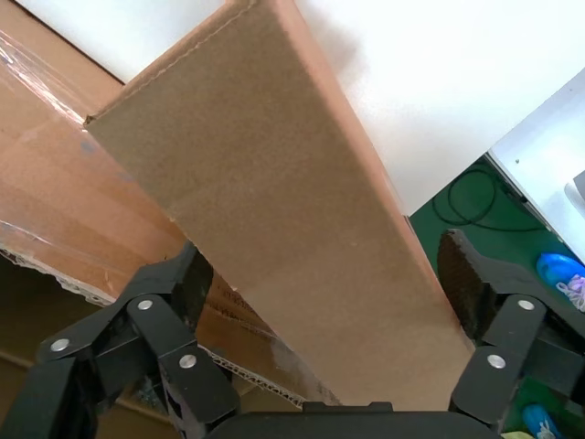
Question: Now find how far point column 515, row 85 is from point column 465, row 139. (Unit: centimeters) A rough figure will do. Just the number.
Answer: 6

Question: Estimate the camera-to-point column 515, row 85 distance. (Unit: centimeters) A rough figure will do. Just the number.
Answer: 32

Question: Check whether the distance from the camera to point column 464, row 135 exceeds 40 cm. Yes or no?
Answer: No

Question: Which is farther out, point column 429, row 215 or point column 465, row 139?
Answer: point column 429, row 215

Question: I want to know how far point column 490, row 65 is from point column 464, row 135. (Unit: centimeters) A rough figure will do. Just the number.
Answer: 6

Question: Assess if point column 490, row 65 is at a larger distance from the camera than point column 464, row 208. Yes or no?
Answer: No

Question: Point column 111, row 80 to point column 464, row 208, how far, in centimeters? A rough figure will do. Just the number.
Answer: 99

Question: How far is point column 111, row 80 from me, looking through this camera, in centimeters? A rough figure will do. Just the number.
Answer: 31

